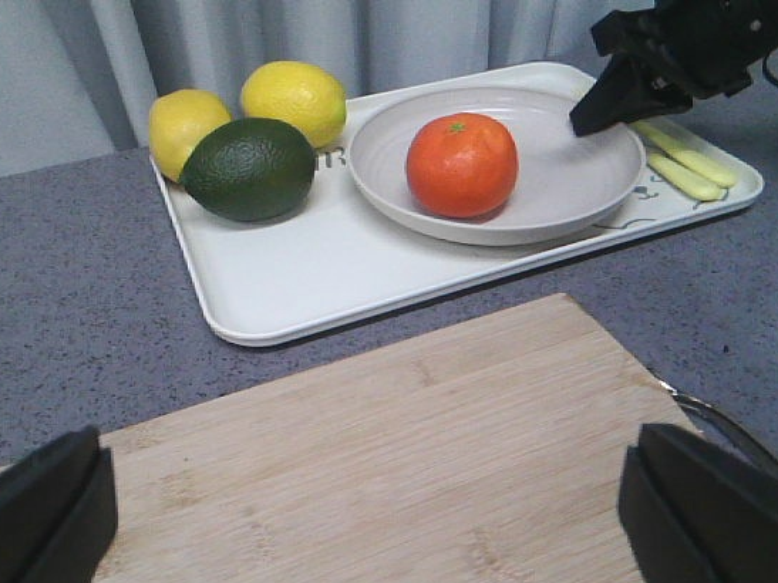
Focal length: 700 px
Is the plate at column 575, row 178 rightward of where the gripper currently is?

Yes

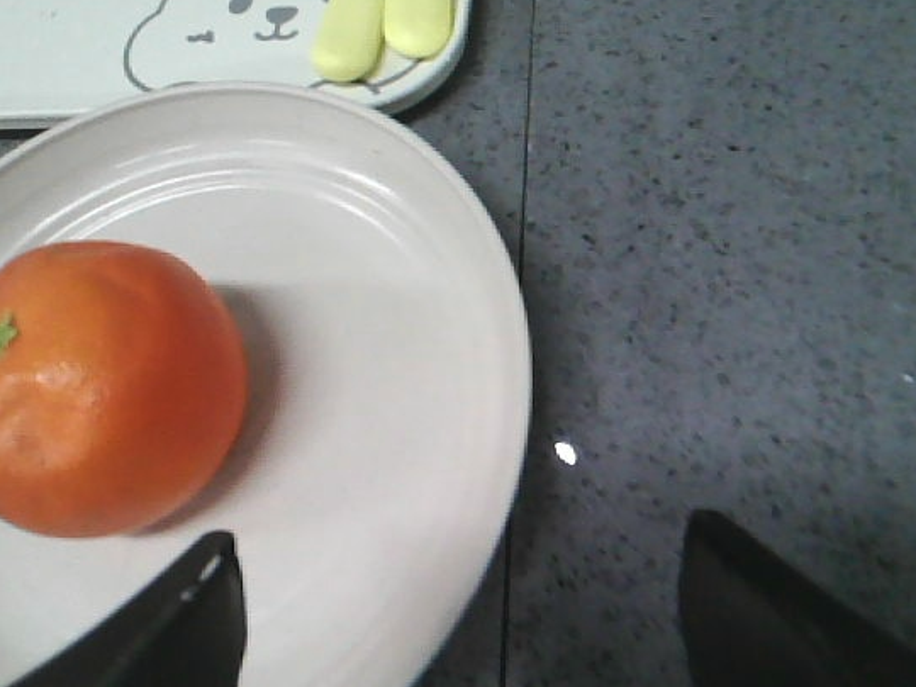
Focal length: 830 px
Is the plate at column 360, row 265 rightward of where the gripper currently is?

No

